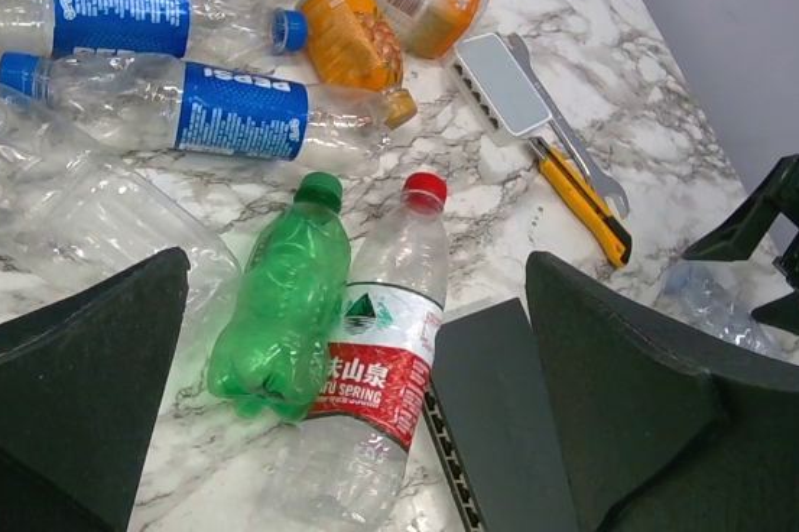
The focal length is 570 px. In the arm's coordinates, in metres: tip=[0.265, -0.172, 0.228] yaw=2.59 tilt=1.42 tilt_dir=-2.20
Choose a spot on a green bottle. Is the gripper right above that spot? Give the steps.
Green bottle: pixel (269, 359)
Where the gripper would land: (207, 386)
Error right in the image ≈ 0.022 m
Error up in the image ≈ 0.010 m
Image right, in the arm's axes = (cos(yaw), sin(yaw)) = (cos(2.59), sin(2.59)) = (-0.852, 0.524)
Image up, in the arm's axes = (-sin(yaw), cos(yaw)) = (-0.524, -0.852)
Move = error right × image right + error up × image up = 0.022 × (-0.852, 0.524) + 0.010 × (-0.524, -0.852) = (-0.024, 0.003) m
Target = tip + move = (0.265, -0.172) + (-0.024, 0.003) = (0.241, -0.169) m
Length of the move = √((-0.024)² + 0.003²) = 0.024 m
Lined up (within 0.02 m)? 0.024 ≥ 0.02, so no
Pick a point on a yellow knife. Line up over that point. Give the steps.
Yellow knife: pixel (565, 178)
Where the gripper would land: (207, 386)
Error right in the image ≈ 0.300 m
Error up in the image ≈ 0.217 m
Image right, in the arm's axes = (cos(yaw), sin(yaw)) = (cos(2.59), sin(2.59)) = (-0.852, 0.524)
Image up, in the arm's axes = (-sin(yaw), cos(yaw)) = (-0.524, -0.852)
Move = error right × image right + error up × image up = 0.300 × (-0.852, 0.524) + 0.217 × (-0.524, -0.852) = (-0.369, -0.028) m
Target = tip + move = (0.265, -0.172) + (-0.369, -0.028) = (-0.104, -0.200) m
Length of the move = √((-0.369)² + (-0.028)²) = 0.370 m
Lined up before the move (within 0.02 m)? 0.370 ≥ 0.02, so no
